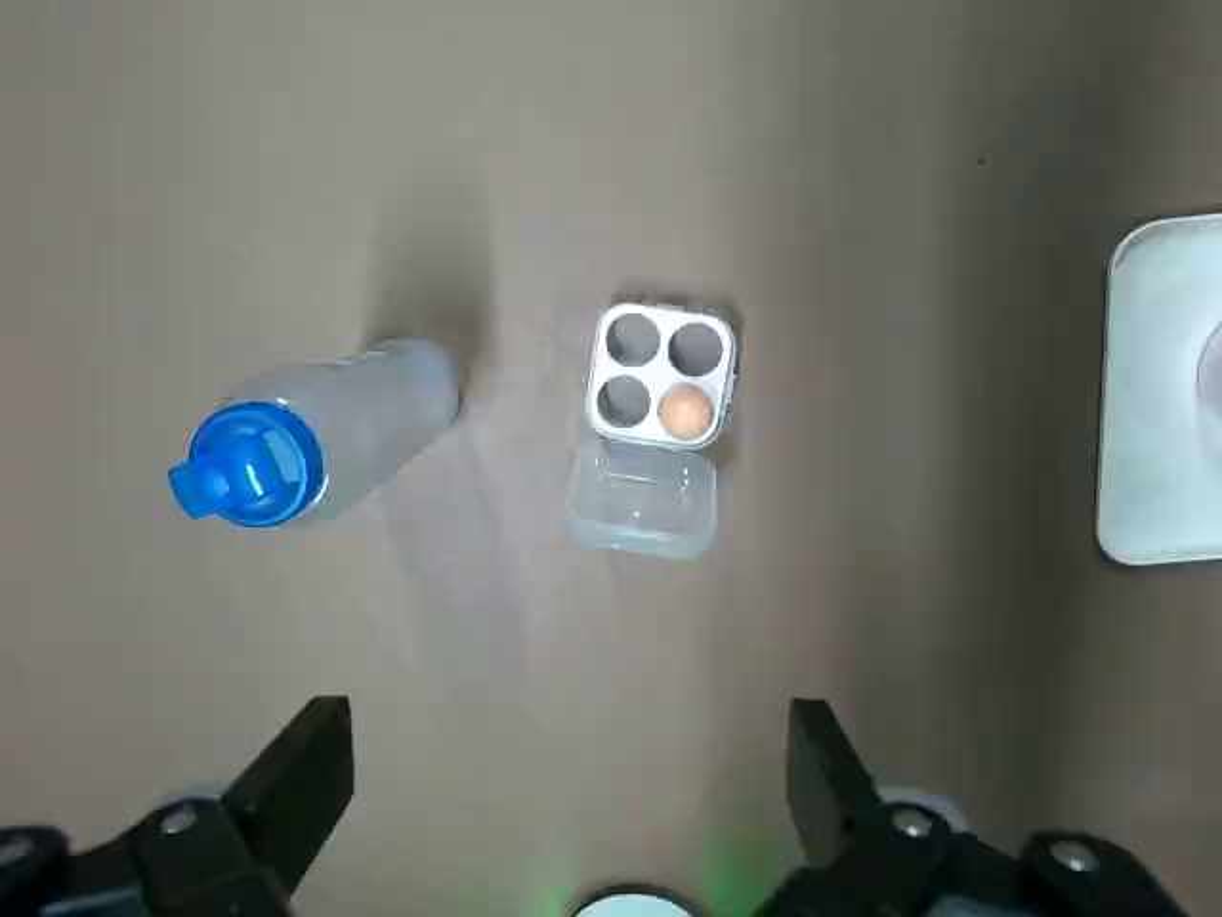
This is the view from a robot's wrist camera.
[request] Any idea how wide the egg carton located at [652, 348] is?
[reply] about 108 mm
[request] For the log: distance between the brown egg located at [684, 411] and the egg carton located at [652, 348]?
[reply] about 58 mm
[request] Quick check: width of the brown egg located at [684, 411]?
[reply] about 39 mm
